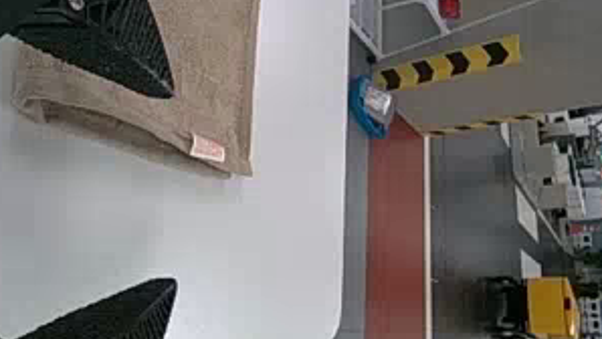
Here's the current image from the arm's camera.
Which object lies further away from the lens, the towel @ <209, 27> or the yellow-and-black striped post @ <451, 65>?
the yellow-and-black striped post
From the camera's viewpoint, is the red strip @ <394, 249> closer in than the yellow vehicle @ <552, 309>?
yes
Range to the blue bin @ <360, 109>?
2.21 m
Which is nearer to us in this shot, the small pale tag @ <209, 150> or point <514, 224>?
the small pale tag @ <209, 150>
